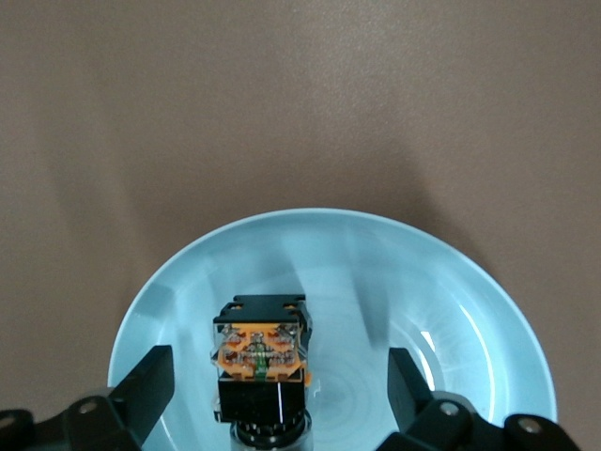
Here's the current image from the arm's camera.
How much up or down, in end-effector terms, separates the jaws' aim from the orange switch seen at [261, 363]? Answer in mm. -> 13 mm up in the wrist view.
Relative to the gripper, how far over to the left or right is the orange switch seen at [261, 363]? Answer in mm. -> 6 mm left to line up with the orange switch seen at [261, 363].
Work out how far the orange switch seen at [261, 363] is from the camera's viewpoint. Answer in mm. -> Around 140 mm.
